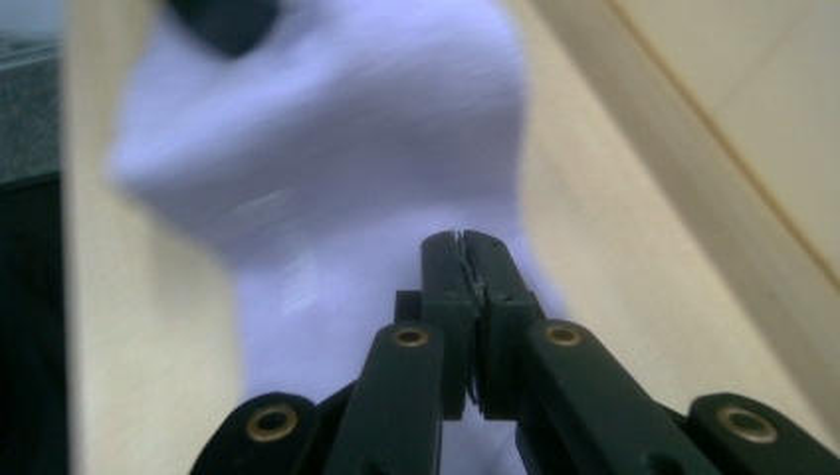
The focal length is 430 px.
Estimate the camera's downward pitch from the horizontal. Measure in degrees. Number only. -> 65
